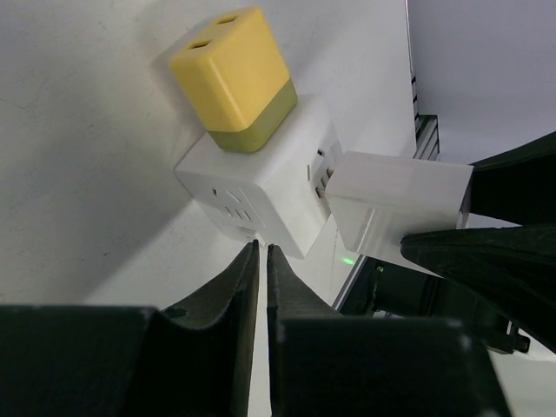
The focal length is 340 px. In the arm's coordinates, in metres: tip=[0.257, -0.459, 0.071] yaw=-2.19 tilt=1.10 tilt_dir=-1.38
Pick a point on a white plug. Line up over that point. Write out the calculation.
White plug: at (259, 195)
Where the gripper would land: (183, 232)
Gap right in the image ≈ -0.003 m
Gap up in the image ≈ 0.025 m
Image right, in the arm's axes = (cos(yaw), sin(yaw)) = (cos(-2.19), sin(-2.19)) = (-0.580, -0.814)
Image up, in the arm's axes = (-sin(yaw), cos(yaw)) = (0.814, -0.580)
Move = gap right × image right + gap up × image up = -0.003 × (-0.580, -0.814) + 0.025 × (0.814, -0.580) = (0.022, -0.012) m
Goal = tip + move = (0.257, -0.459) + (0.022, -0.012) = (0.279, -0.471) m
Length of the move = √(0.022² + (-0.012)²) = 0.025 m
Lined up already (within 0.02 m)? 0.025 ≥ 0.02, so no
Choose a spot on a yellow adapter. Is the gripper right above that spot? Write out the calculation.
Yellow adapter: at (230, 71)
Where the gripper would land: (183, 232)
Gap right in the image ≈ -0.016 m (measured in the arm's xy plane; from this camera angle, the point appears right of the landing spot)
Gap up in the image ≈ 0.072 m
Image right, in the arm's axes = (cos(yaw), sin(yaw)) = (cos(-2.19), sin(-2.19)) = (-0.580, -0.814)
Image up, in the arm's axes = (-sin(yaw), cos(yaw)) = (0.814, -0.580)
Move = gap right × image right + gap up × image up = -0.016 × (-0.580, -0.814) + 0.072 × (0.814, -0.580) = (0.068, -0.029) m
Goal = tip + move = (0.257, -0.459) + (0.068, -0.029) = (0.325, -0.488) m
Length of the move = √(0.068² + (-0.029)²) = 0.074 m
Lined up (within 0.02 m)? 0.074 ≥ 0.02, so no
